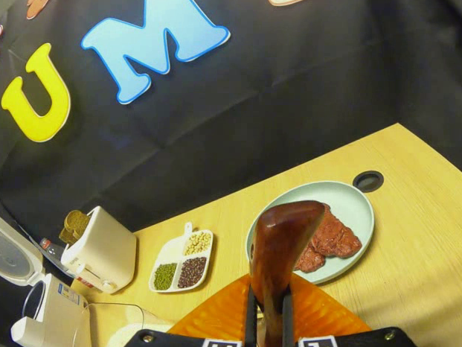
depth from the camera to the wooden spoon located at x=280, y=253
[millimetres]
87 mm
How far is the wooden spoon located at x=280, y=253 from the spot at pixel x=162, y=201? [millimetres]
668 mm
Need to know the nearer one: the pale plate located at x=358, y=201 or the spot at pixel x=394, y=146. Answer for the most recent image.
The pale plate located at x=358, y=201
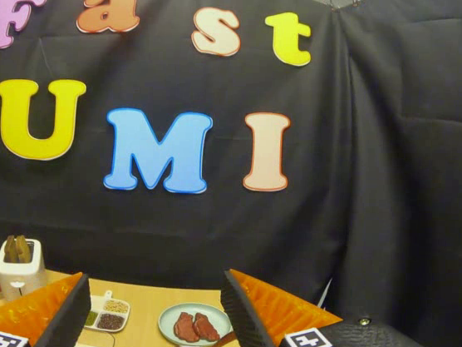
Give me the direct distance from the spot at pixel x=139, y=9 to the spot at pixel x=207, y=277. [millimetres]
1129 mm
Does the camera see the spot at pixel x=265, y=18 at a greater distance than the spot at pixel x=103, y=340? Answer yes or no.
Yes
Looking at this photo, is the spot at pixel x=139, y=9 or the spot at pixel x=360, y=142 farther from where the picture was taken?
The spot at pixel x=360, y=142
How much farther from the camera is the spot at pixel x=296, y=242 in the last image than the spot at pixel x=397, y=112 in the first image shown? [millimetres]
488 mm
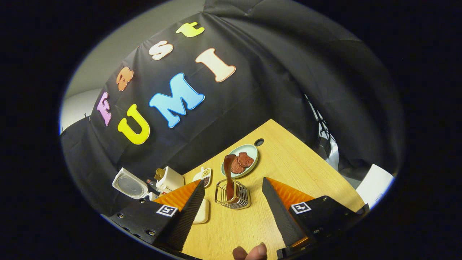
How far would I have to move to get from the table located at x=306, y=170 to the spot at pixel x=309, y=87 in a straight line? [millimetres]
481 mm
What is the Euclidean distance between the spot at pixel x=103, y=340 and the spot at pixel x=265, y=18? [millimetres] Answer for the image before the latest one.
1318 mm
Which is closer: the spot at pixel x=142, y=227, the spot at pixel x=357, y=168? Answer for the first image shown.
The spot at pixel x=357, y=168
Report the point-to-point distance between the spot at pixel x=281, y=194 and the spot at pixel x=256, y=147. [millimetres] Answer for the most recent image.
412 mm
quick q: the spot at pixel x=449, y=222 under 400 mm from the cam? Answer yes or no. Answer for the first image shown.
Yes
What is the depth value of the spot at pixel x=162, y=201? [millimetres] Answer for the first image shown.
711 mm
